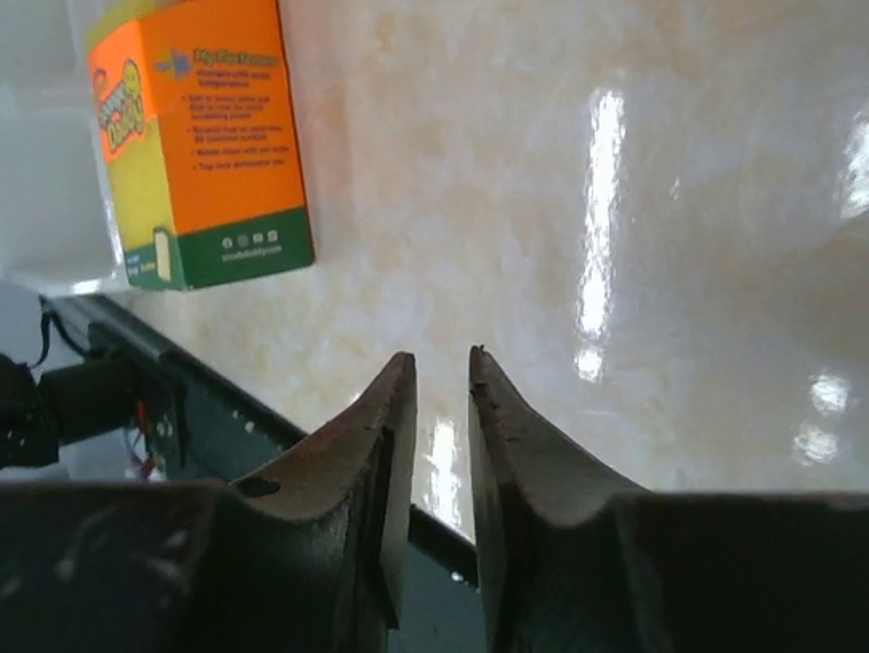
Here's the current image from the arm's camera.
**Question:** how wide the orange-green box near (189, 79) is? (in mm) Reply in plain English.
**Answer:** From the image, the width of the orange-green box near (189, 79) is estimated at 93mm.

